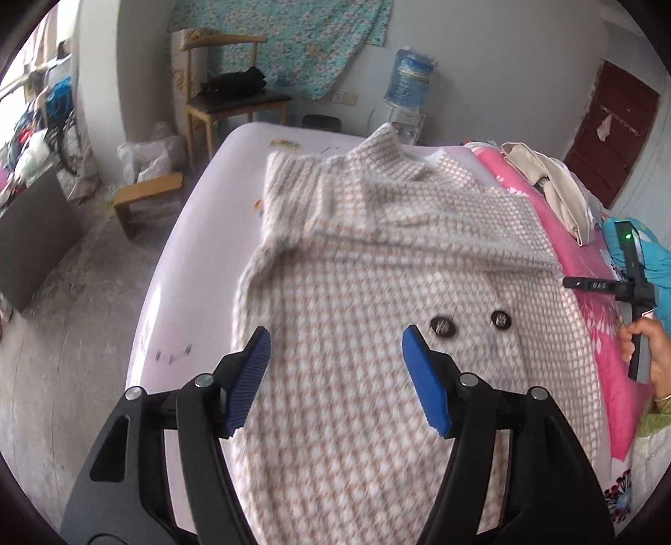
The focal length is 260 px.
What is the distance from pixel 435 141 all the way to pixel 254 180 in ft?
6.20

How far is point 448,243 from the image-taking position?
26.7 cm

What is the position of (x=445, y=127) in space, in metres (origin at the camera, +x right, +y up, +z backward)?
(0.839, 1.086, -1.664)

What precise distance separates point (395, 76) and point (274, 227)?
62.37 inches

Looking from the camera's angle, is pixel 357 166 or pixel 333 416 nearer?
pixel 333 416

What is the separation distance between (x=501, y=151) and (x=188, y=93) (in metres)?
1.25

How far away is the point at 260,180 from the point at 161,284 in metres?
0.20

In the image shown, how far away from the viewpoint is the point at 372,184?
12.78 inches

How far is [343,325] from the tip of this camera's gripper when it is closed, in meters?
0.09

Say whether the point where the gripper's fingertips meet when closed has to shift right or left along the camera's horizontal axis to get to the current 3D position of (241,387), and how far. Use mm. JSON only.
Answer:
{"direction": "left", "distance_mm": 33}

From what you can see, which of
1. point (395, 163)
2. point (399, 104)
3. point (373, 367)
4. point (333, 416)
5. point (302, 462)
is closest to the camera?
point (302, 462)

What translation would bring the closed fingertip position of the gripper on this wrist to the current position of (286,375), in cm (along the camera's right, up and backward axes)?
(-3.7, -4.5, -4.6)

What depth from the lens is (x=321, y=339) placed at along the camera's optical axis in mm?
203

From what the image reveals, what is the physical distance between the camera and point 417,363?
0.10 meters

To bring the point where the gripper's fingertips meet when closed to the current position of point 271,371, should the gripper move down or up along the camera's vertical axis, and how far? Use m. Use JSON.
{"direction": "down", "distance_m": 0.042}

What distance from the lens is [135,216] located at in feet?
2.60

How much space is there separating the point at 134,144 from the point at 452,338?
1424mm

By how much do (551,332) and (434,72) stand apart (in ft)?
6.02

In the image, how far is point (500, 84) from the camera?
1.32 m

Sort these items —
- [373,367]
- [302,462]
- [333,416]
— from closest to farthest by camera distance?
[302,462] < [333,416] < [373,367]

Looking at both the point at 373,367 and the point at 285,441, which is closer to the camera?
the point at 285,441

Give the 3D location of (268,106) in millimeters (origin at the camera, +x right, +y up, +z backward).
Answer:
(-285, 667, -890)

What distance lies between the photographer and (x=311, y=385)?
0.18 metres

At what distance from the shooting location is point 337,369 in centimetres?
18.9

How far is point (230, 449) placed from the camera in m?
0.14

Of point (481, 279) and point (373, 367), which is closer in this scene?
point (373, 367)

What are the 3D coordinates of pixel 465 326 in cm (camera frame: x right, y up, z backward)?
(12.8, -5.9, -23.0)
